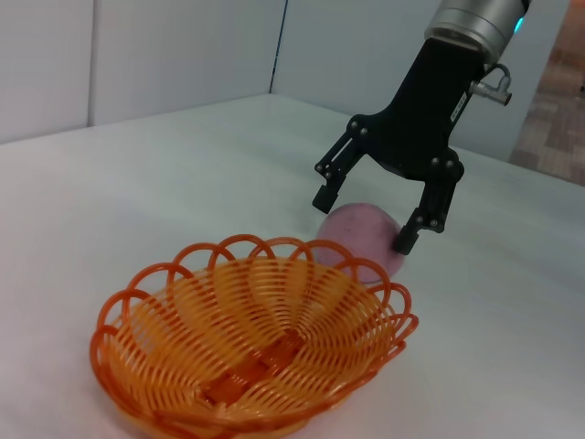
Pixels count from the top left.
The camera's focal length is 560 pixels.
[request] What's the camera's distance to the spot at pixel (426, 69)?
[reply] I'd estimate 371 mm.
[request] How far is the spot at pixel (282, 295) from where the picture was taken?
[reply] 312 mm, roughly.
[request] How far is it from the spot at pixel (460, 407) over to the spot at pixel (346, 199)?
[reply] About 261 mm.
[request] Estimate the camera's range to the spot at pixel (128, 336).
[reply] The camera is 243 mm from the spot at pixel (128, 336).
[request] How far into the scene is the spot at pixel (532, 288), counting from the camera?
[reply] About 424 mm from the camera.
